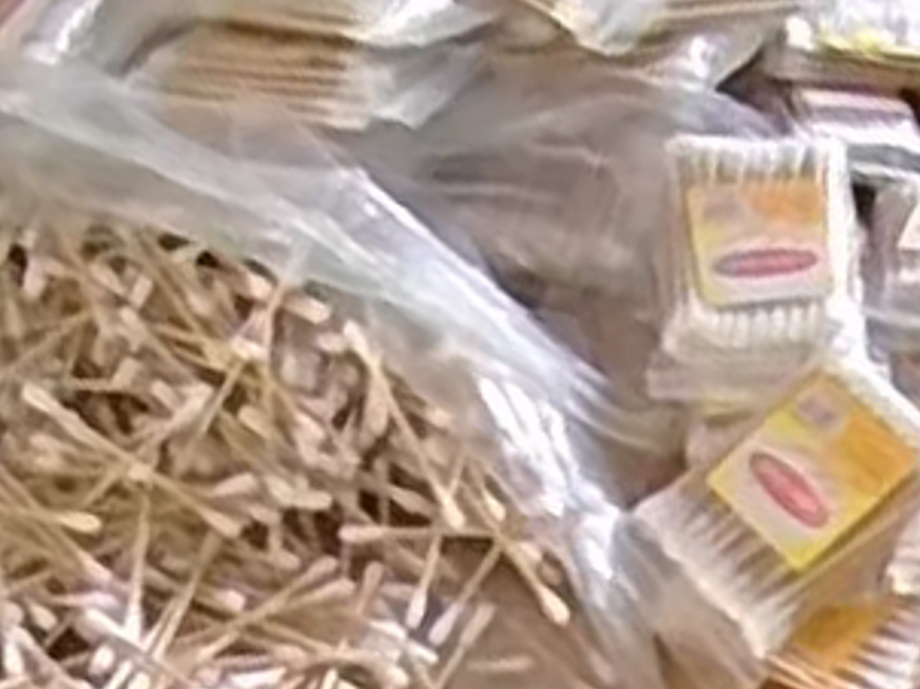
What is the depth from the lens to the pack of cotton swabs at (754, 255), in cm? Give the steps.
Edge pixels: (754, 139), (754, 405)
Physical size across the view ≈ 7.6 cm
Size in the image = 405 - 139 = 266 px
Focal length ≈ 2140 px
Depth = focal length * physical size / size in the image = 2140 * 7.6 / 266 = 61.1 cm
